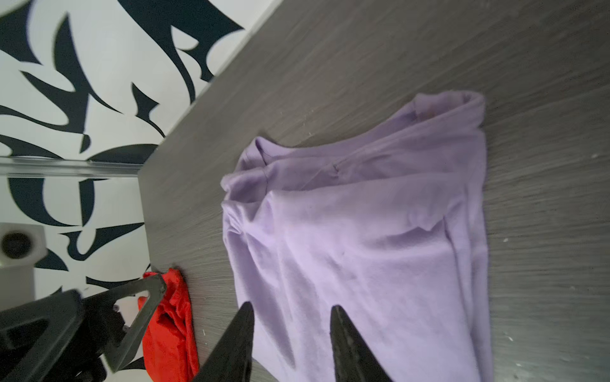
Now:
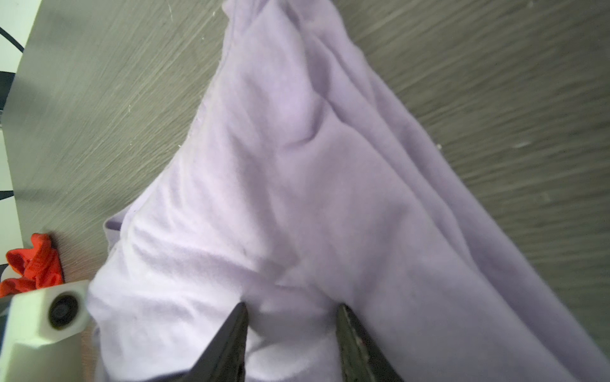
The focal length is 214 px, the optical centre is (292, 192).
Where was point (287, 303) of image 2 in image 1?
out of view
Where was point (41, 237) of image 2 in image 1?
[175, 272]
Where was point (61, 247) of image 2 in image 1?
[189, 282]
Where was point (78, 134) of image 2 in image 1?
[215, 214]
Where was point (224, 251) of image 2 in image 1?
hidden
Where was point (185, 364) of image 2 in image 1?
out of view
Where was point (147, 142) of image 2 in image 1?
hidden
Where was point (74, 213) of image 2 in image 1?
[205, 264]
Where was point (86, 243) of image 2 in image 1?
[216, 289]
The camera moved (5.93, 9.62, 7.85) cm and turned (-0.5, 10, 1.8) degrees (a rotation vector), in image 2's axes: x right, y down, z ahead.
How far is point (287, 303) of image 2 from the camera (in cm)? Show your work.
Same point in image 1: out of view, so can't triangulate
Depth by eye ≈ 8.8 cm
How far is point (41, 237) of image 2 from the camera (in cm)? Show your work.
Same point in image 1: (175, 272)
Lens distortion: small
Corrected for the turn = (175, 272) rotated by (0.5, -10, -1.8) degrees = (124, 284)
Parallax in x = 124 - 41 = 83 px
Pixels from centre = 124 - 292 = -168 px
Depth = (focal length · move right - pixels from centre · move ahead) / parallax = (214 · 5.93 - (-168) · 7.85) / 83 = (1269.02 - (-1318.8)) / 83 = 2587.82 / 83 = 31.2 cm
